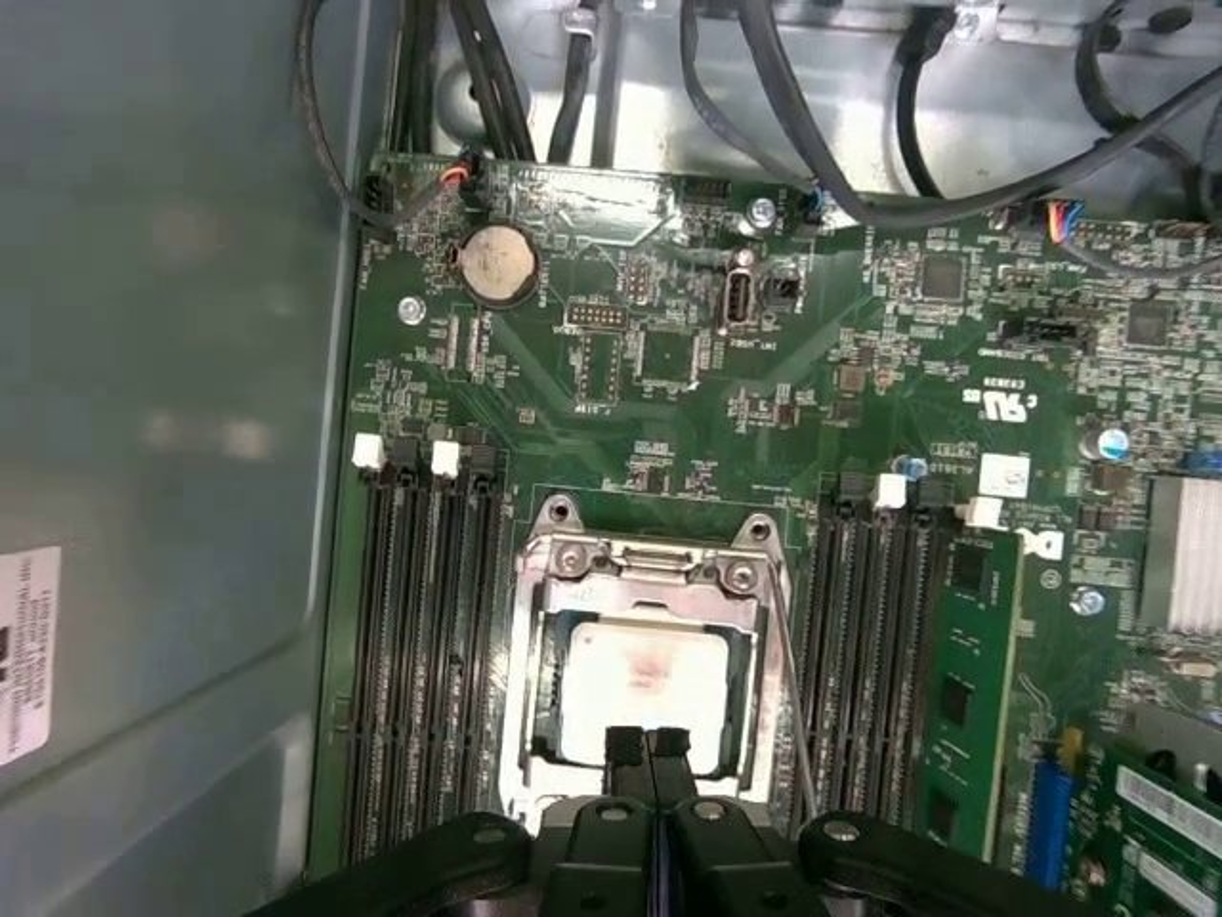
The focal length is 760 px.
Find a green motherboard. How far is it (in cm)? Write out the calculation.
Pixel: (684, 358)
Edges: (338, 515), (1142, 562)
Size in pixels = sqrt((1142 - 338)^2 + (562 - 515)^2) = 805 px
Actual size: about 22.5 cm
Depth = focal length * actual size / size in pixels = 760 * 22.5 / 805 = 21.2 cm
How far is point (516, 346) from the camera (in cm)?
21.1
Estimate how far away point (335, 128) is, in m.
0.19
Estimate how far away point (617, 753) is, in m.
0.14
